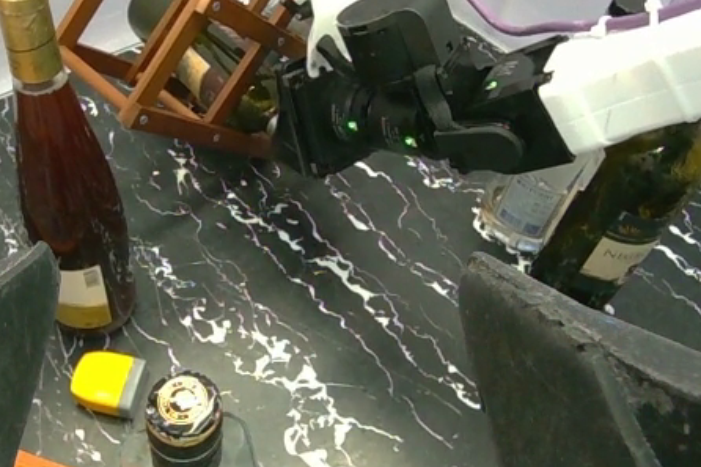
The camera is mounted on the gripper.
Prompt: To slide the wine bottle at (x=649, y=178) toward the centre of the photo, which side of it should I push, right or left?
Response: right

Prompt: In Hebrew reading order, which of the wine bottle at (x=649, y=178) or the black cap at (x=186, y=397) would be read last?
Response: the black cap

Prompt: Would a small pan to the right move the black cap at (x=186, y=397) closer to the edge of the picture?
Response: yes

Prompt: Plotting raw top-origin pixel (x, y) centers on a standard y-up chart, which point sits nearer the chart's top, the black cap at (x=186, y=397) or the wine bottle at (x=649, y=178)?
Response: the black cap

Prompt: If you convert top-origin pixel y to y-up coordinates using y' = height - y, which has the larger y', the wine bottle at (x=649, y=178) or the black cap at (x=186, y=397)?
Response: the wine bottle

